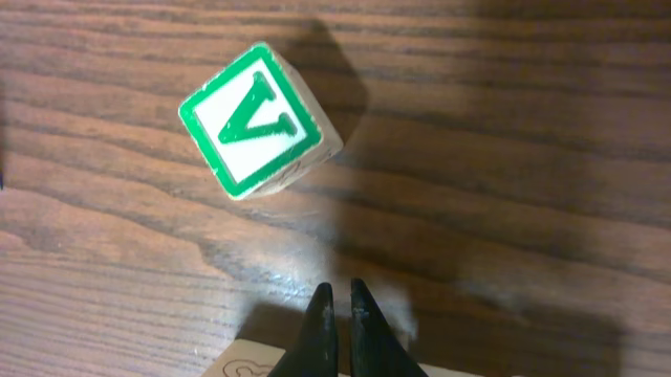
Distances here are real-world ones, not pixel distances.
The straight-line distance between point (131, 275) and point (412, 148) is 0.114m.
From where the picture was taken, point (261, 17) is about 0.114m away.
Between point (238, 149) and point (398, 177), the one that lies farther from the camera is point (398, 177).
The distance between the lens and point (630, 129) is 0.095m.
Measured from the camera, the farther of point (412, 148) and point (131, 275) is point (131, 275).
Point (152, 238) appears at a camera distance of 0.126m.
